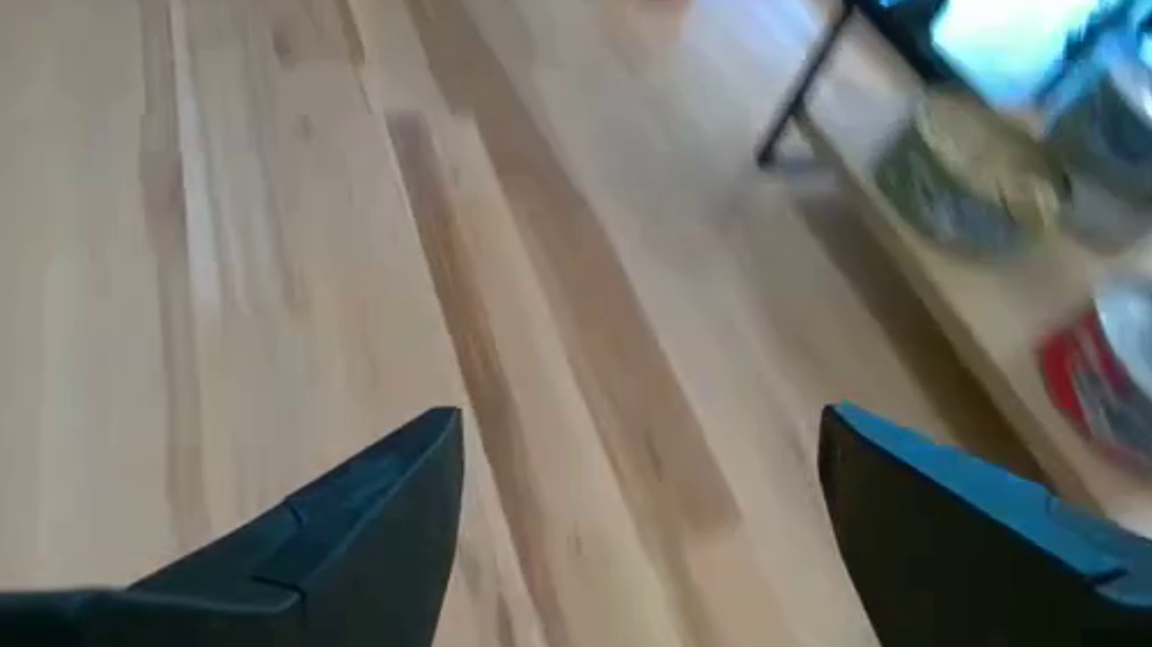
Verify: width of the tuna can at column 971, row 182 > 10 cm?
no
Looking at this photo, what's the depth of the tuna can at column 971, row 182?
roughly 327 mm
